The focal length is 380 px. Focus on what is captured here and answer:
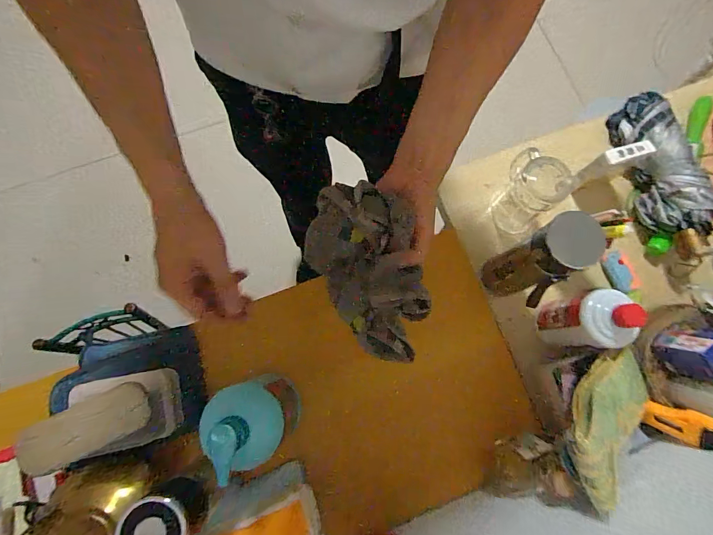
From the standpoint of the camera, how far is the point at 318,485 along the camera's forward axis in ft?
1.900

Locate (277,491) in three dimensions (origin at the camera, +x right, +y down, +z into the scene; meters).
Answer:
(-0.112, 0.324, 0.545)

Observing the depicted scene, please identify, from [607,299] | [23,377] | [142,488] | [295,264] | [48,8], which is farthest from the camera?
[295,264]

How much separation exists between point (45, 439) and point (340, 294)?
1.335 ft

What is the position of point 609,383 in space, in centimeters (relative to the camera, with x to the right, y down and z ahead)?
(31.4, 14.4, 44.8)

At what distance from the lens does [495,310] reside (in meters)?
0.626

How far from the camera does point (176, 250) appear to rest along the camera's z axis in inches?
15.04

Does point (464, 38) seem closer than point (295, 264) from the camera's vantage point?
Yes

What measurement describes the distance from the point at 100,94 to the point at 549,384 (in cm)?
63.8

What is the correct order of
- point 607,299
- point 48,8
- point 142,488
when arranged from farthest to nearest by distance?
point 142,488 > point 607,299 > point 48,8

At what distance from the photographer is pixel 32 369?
935mm

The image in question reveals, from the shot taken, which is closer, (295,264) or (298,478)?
(298,478)

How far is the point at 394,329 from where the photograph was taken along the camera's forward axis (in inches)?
16.04

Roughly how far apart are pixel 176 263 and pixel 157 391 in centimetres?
27.0

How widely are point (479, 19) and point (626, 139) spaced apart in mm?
474

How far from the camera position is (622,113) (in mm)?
665

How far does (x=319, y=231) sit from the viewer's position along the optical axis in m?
0.434

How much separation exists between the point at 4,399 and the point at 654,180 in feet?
4.392

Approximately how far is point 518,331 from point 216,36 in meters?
0.582

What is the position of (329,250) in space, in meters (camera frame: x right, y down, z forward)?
(-0.029, -0.019, 0.429)

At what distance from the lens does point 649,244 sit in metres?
0.632

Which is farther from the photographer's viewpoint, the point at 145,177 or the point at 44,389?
the point at 44,389

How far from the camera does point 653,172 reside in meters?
0.621
